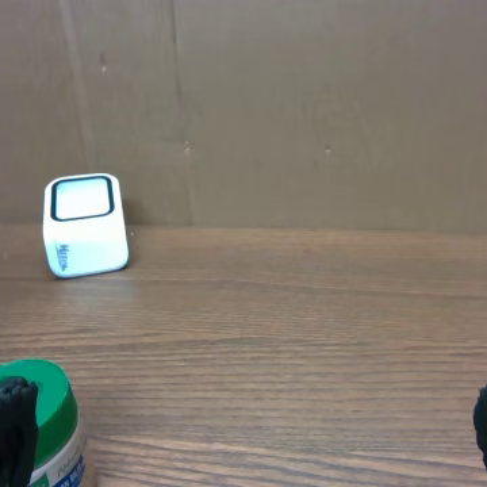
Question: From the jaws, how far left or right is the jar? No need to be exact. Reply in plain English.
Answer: 11 centimeters to the left to line up with the jar.

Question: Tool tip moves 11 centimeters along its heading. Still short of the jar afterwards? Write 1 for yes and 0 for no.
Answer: 0

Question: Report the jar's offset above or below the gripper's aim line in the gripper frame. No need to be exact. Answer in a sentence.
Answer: Jog 12 centimeters down.

